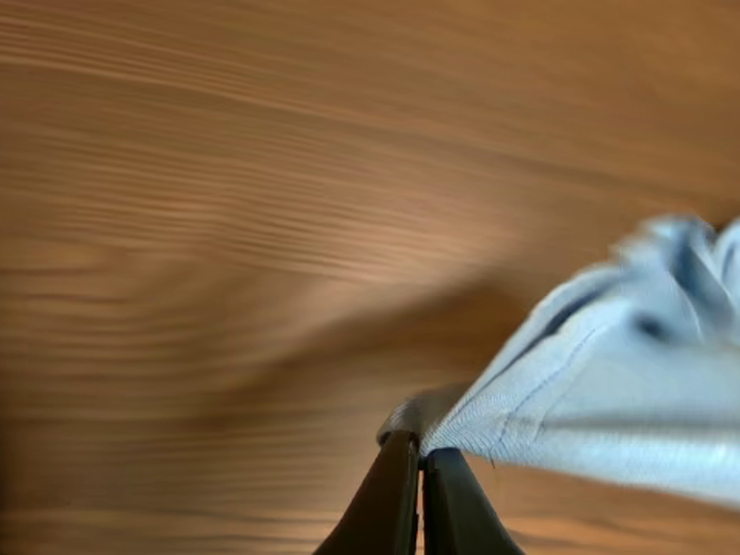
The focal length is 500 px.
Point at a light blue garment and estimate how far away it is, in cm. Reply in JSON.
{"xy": [702, 376], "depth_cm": 31.1}
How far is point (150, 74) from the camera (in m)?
0.260
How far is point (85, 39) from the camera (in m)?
0.254
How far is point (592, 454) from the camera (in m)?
0.292
